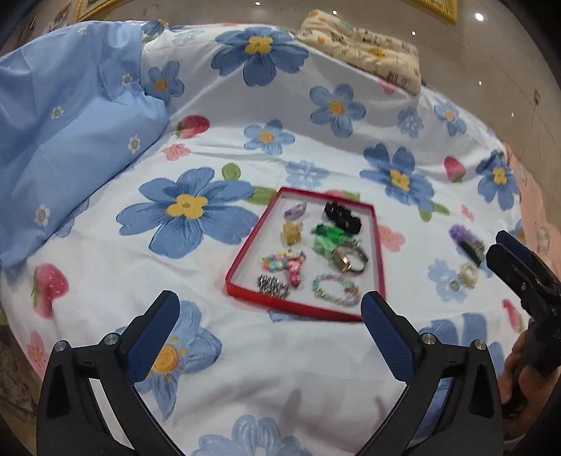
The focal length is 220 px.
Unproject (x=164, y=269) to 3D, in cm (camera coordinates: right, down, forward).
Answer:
(-14.9, 5.4, 27.7)

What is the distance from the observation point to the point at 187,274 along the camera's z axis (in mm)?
278

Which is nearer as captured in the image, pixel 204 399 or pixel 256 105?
pixel 204 399

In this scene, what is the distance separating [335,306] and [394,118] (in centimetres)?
61.8

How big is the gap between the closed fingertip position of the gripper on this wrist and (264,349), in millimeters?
88

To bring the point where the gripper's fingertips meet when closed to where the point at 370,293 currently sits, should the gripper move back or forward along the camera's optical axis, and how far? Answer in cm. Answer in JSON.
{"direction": "back", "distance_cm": 3.1}

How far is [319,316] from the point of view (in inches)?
9.39

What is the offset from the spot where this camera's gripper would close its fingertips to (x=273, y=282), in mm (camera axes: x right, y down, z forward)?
(5, 36, 162)

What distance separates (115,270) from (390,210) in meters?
0.561

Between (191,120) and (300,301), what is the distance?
0.605 metres

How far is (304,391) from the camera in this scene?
151 mm

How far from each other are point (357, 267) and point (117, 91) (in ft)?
2.695

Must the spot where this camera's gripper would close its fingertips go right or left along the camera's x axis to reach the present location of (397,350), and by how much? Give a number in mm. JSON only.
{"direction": "right", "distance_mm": 51}

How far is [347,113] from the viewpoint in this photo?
54.1cm

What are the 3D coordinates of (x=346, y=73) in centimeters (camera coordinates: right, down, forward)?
(22.2, -45.6, 47.8)

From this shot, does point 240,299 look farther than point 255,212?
No

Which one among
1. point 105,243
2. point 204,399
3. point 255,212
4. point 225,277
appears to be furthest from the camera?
point 255,212

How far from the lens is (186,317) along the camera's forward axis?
19.8cm

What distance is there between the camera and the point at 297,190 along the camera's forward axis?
0.466m

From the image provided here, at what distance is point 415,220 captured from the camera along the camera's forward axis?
438 mm

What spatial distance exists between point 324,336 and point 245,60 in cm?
65.9

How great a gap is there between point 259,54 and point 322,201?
453mm

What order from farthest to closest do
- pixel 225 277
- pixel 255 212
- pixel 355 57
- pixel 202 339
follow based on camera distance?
pixel 355 57
pixel 255 212
pixel 225 277
pixel 202 339

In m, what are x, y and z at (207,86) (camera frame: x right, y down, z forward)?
(-0.189, -0.432, 0.521)

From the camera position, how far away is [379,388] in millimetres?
158

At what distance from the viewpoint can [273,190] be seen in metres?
0.478

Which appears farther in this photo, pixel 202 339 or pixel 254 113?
pixel 254 113
